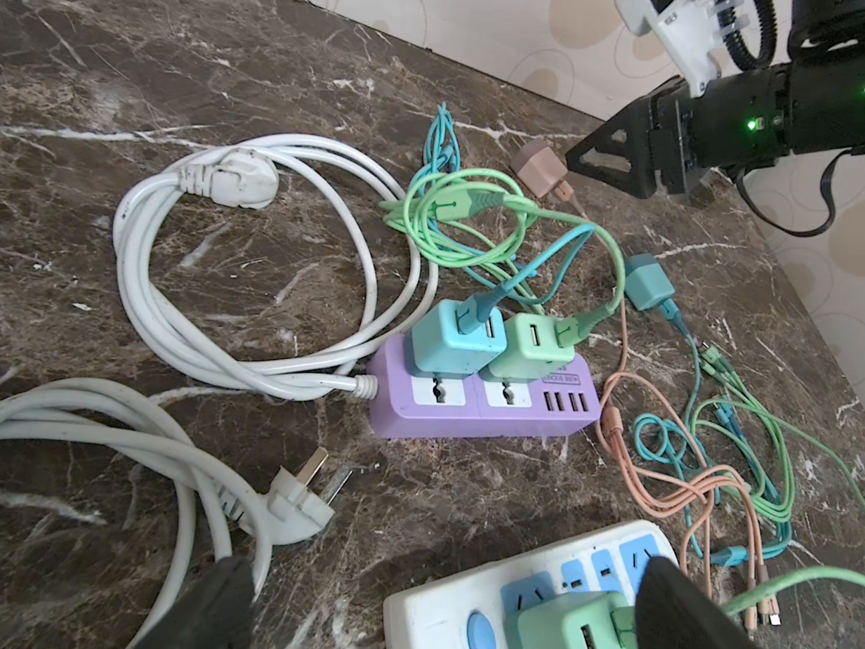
Does moving the green adapter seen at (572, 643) rightward, as the camera sees it, eat into the gap between it and the white plug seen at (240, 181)? no
If something struck the green adapter on its right as seen in the photo, would the green adapter move toward the edge or the middle of the frame? the middle
Which way would you flick the purple power strip, left or right from the camera's view, to shrink its gap to the white plug? left
Rotating the picture 90 degrees counterclockwise, which would sit farther left, the white plug or the green adapter? the white plug
